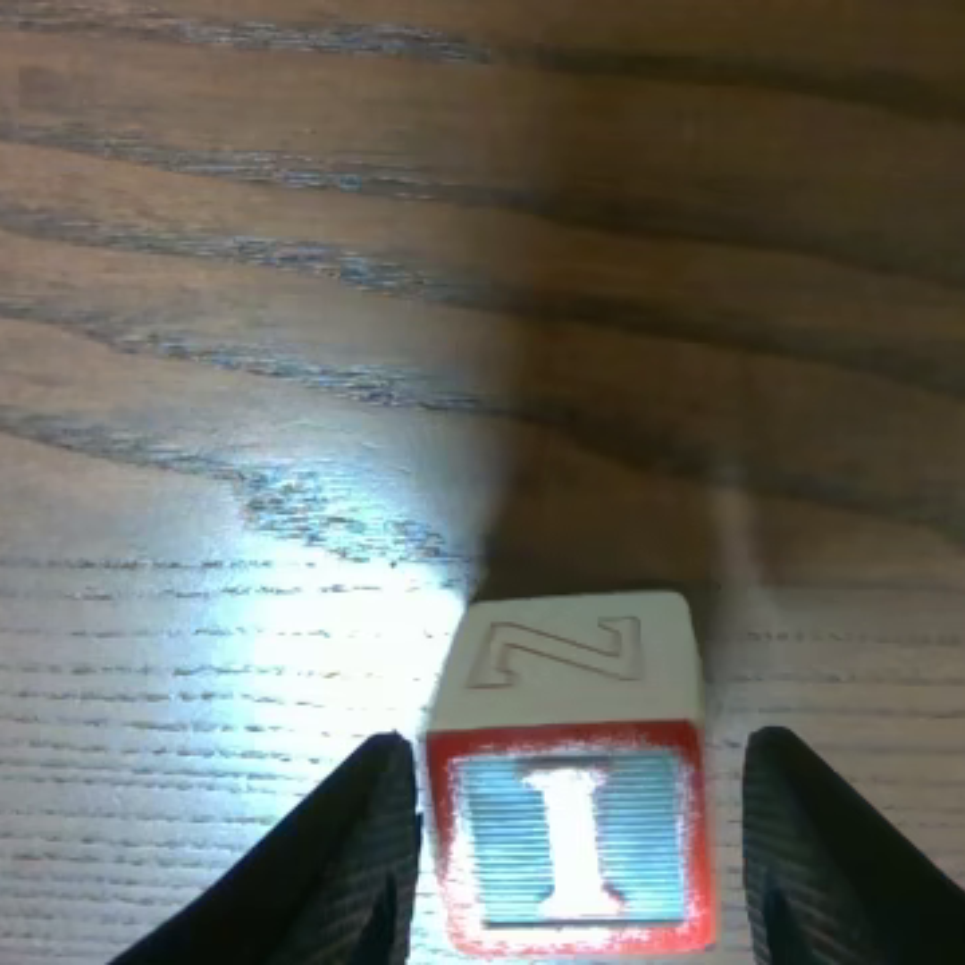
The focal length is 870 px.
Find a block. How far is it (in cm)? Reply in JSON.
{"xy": [572, 856], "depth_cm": 8.7}
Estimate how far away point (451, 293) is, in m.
0.106
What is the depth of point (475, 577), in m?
0.117
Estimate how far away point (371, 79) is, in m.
0.099
